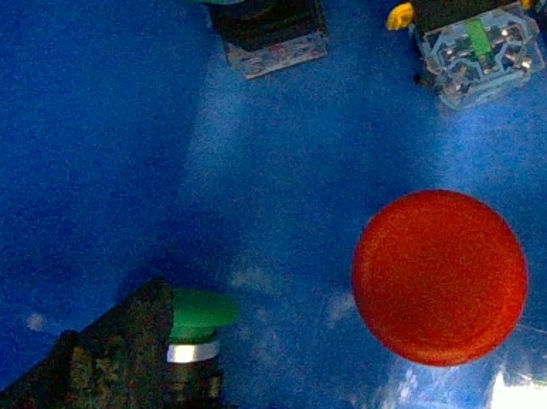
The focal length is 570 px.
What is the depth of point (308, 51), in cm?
19.7
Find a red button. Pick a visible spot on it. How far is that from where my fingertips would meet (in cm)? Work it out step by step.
Where the fingertips would meet: pixel (399, 293), depth ≈ 10.2 cm
Red button: pixel (438, 268), depth ≈ 12.2 cm
Ahead = object depth − fingertip depth = 12.2 − 10.2 = 2.0 cm
Right of the fingertips ≈ 1.0 cm
Down from the fingertips ≈ -0.1 cm
Straight-line distance = √(ahead² + right² + down²) = √(2.0² + 1.0² + (-0.1)²) = 2.2 cm
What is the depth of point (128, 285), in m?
0.198
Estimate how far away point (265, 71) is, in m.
0.203
